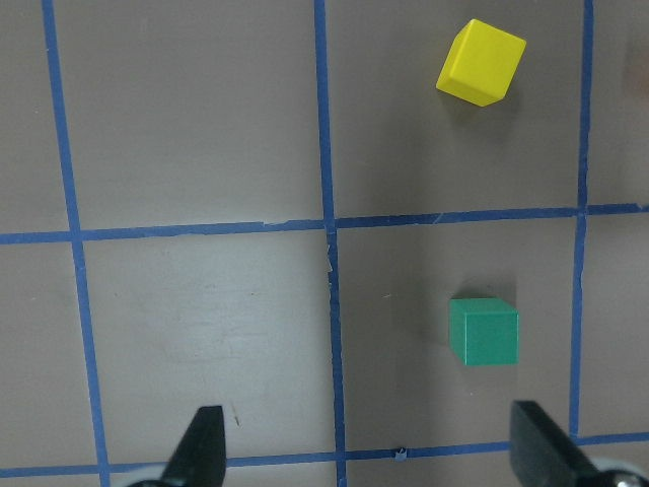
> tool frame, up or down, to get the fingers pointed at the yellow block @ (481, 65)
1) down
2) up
2
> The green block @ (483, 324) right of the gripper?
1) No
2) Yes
2
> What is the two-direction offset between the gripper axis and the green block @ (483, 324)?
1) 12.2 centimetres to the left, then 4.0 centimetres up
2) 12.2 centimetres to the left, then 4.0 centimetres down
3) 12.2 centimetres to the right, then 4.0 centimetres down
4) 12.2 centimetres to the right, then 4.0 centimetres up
3
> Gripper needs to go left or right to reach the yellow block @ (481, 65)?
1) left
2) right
2
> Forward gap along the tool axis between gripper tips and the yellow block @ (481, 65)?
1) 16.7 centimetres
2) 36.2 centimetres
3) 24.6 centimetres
3
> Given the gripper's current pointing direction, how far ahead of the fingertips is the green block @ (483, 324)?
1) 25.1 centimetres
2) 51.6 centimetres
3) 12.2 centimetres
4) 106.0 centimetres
1
